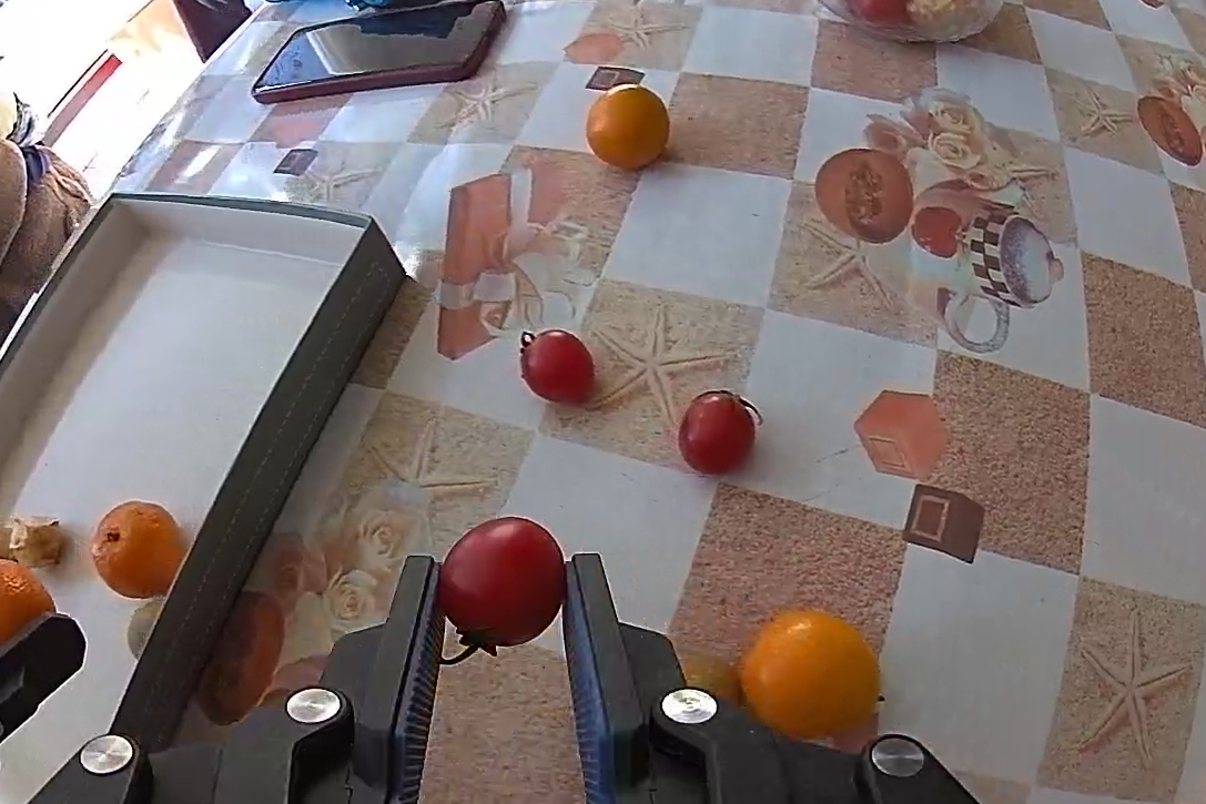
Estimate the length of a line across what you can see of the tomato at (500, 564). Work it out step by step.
True span ≈ 2.2 cm
Edges: (496, 517), (507, 647)
Apparent span = √((507 − 496)² + (647 − 517)²) = 130 px
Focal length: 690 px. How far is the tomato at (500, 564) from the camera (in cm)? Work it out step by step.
Distance from the camera = focal length × true span / apparent span = 690 × 2.2 / 130 = 11.7 cm
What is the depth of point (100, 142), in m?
1.620
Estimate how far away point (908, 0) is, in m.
0.238
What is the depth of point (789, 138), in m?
0.256
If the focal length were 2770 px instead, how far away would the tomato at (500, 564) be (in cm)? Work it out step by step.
Distance from the camera = focal length × true span / apparent span = 2770 × 2.2 / 130 = 46.9 cm
